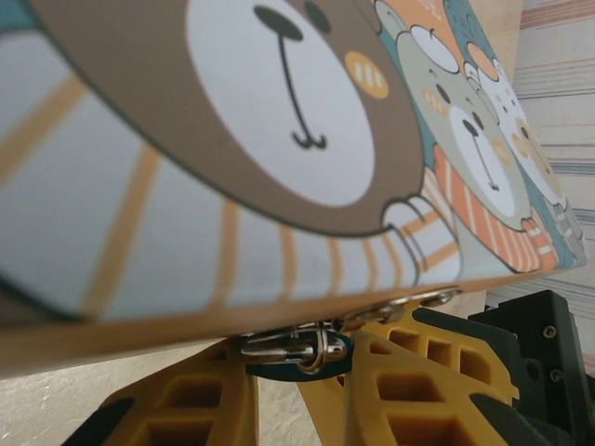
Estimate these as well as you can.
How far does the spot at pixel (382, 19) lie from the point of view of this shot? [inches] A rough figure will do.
3 in.

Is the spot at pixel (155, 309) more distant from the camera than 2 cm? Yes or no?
Yes.

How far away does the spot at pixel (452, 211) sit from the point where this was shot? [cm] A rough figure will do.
6 cm.

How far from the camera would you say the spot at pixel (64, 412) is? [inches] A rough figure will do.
6 in.

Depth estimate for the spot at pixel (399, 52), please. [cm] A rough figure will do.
7 cm.

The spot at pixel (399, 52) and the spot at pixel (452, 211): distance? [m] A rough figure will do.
0.03 m.

